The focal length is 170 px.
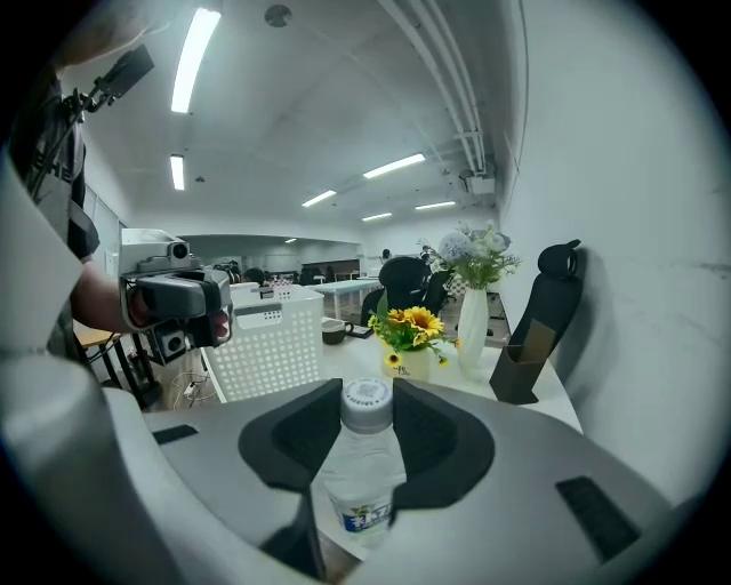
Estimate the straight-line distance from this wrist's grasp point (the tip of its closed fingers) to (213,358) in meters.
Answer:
0.314

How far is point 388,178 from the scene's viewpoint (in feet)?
14.244

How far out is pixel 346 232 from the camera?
6.507 meters

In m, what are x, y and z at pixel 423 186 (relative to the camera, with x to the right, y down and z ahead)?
(1.730, -3.325, 4.692)

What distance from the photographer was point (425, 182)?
441.0 cm

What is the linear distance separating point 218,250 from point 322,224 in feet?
11.870

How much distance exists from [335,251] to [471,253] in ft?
21.800

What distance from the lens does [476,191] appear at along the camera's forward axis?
11.374 feet

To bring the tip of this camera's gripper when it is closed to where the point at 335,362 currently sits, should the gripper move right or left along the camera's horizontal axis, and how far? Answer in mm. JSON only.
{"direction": "left", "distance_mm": 88}

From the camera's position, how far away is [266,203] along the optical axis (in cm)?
445.4

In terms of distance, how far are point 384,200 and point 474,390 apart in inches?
262.56

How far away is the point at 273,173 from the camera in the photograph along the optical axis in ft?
11.895

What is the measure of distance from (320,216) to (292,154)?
2.675 metres

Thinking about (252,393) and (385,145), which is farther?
(385,145)

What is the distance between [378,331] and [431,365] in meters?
0.176

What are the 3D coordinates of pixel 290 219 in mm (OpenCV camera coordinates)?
(-2469, -2417, 5079)

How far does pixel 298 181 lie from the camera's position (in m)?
4.252

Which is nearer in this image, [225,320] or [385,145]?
[225,320]

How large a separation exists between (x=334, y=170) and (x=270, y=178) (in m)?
1.785

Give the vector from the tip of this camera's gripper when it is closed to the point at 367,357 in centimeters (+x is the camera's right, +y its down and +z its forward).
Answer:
(0.8, 14.1, 41.3)

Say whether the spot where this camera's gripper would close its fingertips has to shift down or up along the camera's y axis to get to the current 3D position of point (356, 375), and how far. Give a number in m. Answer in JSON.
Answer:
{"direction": "down", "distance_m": 0.159}

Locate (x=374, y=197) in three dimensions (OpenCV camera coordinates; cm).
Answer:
(24.8, -343.0, 560.6)

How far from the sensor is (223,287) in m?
0.121

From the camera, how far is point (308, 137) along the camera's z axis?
102.70 inches

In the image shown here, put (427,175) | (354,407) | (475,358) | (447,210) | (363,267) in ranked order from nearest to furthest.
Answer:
(354,407) < (475,358) < (427,175) < (447,210) < (363,267)

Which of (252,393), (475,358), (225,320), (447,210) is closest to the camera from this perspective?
(225,320)
